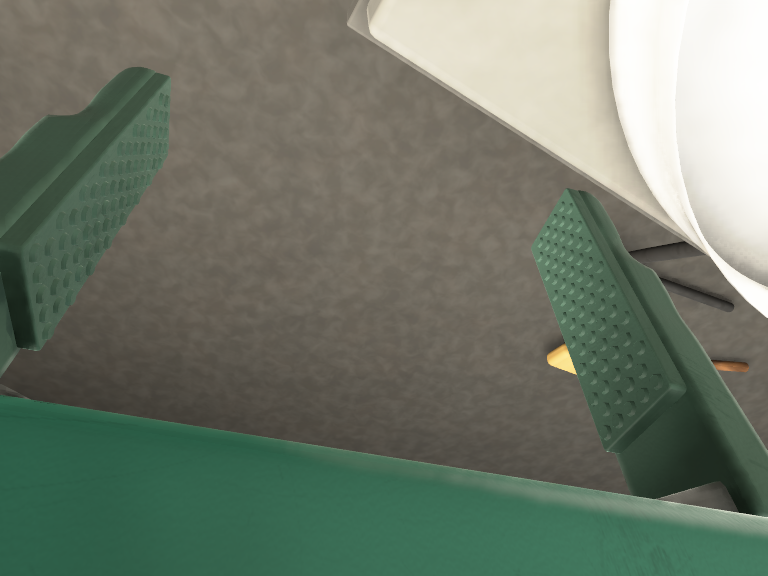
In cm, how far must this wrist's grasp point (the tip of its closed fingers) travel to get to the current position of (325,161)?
123.2

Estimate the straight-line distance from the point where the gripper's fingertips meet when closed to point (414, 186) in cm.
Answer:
127.1

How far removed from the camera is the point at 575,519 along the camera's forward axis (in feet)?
0.169

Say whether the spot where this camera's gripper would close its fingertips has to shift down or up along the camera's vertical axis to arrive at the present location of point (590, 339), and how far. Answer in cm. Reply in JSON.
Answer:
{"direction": "down", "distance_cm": 4.3}

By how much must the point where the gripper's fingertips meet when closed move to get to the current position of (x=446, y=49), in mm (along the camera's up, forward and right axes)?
(202, 374, 64)

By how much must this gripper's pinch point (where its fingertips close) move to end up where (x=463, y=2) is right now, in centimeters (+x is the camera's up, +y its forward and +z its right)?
(23.4, 34.9, 7.7)

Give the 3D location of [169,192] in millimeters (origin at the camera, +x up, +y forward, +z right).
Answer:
(246, 1364, -552)

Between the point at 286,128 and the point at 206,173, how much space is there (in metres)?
0.241

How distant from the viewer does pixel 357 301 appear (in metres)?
1.624

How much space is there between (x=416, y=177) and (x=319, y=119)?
286 mm

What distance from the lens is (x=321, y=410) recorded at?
194.0 centimetres

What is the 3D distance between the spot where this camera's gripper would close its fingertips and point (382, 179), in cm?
125.4

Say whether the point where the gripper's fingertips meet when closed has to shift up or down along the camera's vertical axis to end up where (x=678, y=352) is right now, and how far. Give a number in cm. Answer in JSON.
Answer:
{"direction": "down", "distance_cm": 4.3}

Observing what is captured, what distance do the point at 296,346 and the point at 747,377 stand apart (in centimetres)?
164.1

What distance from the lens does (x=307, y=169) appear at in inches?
52.90

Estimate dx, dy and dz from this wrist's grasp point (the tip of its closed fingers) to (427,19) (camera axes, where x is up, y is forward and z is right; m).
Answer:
(0.222, 0.357, 0.044)

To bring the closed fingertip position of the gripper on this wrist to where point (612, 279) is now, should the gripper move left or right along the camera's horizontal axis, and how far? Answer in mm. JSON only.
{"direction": "right", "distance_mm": 54}

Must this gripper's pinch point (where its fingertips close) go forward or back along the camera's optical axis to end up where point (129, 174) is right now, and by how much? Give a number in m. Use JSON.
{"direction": "back", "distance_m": 0.031}

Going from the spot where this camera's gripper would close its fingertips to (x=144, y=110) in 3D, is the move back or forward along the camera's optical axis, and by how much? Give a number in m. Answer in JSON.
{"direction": "back", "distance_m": 0.031}

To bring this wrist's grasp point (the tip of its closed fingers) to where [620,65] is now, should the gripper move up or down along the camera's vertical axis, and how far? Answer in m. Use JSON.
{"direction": "up", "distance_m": 0.184}
